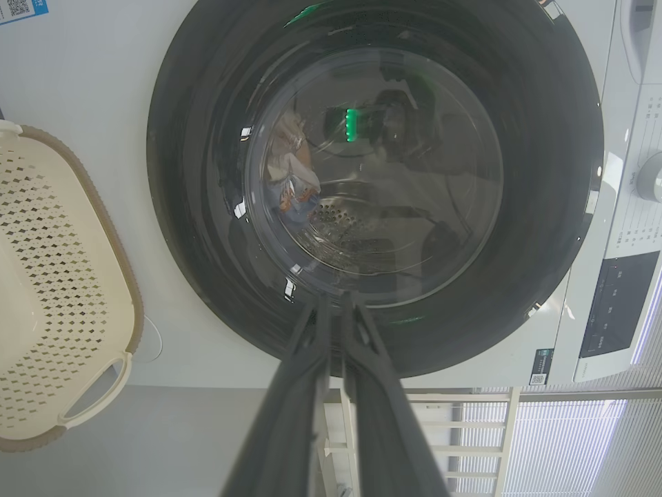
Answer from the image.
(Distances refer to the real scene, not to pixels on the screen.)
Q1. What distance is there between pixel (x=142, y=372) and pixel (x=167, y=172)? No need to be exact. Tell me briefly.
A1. Straight-line distance, pixel (x=142, y=372) to pixel (x=167, y=172): 34 centimetres.

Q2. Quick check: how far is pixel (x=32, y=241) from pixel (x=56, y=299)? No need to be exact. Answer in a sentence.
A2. The vector from pixel (x=32, y=241) to pixel (x=56, y=299) has a length of 8 centimetres.

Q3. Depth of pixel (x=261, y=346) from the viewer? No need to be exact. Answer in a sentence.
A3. The scene depth at pixel (x=261, y=346) is 48 centimetres.

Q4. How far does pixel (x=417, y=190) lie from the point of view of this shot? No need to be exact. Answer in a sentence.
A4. Seen from the camera, pixel (x=417, y=190) lies at a depth of 45 centimetres.

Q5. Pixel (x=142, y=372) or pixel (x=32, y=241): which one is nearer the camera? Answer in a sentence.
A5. Looking at pixel (x=142, y=372) and pixel (x=32, y=241), what sits nearer the lens is pixel (x=32, y=241).

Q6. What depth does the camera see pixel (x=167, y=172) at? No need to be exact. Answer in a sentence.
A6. The distance between the lens and pixel (x=167, y=172) is 42 centimetres.

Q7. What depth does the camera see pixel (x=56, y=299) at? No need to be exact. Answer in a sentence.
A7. Pixel (x=56, y=299) lies at roughly 46 centimetres from the camera.

